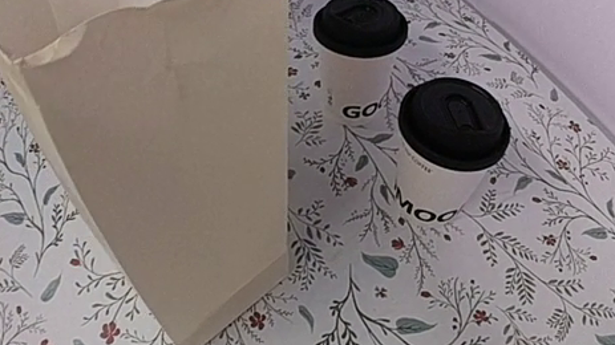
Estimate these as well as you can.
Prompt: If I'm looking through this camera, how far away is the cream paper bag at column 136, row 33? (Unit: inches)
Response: That's 5.7 in.

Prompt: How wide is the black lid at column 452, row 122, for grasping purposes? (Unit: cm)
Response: It measures about 8.7 cm.

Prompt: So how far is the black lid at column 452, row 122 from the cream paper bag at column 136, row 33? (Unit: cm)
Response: roughly 23.6 cm

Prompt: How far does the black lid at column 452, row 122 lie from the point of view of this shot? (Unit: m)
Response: Its depth is about 0.320 m.

